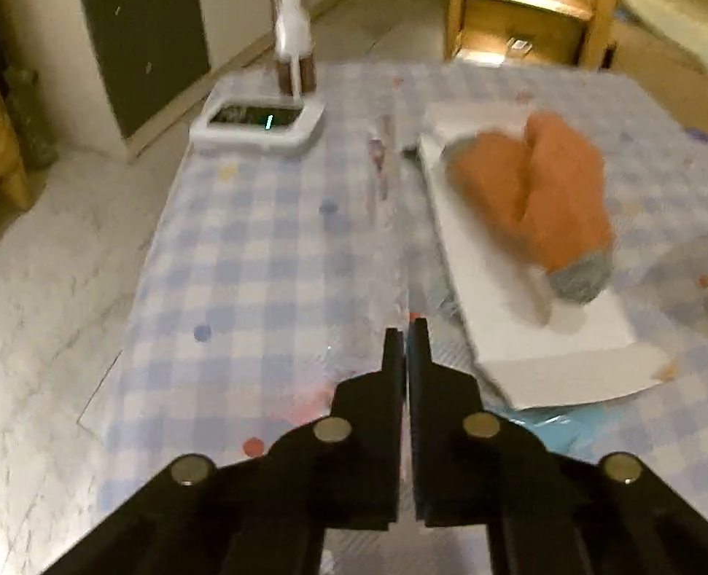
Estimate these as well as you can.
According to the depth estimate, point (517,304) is 21.9 cm from the camera.
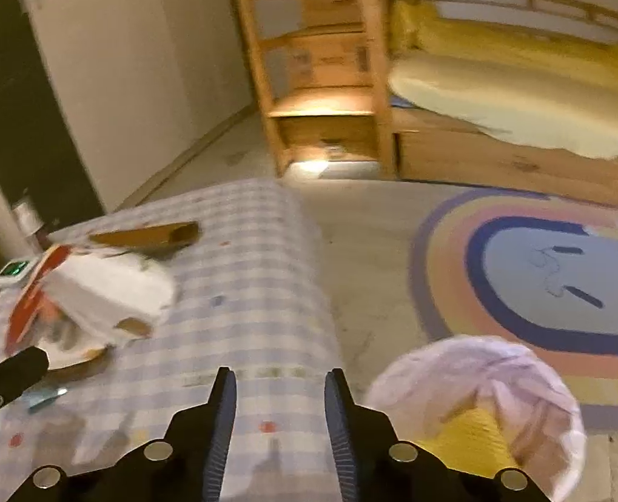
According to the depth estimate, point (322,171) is 153.3 cm from the camera.
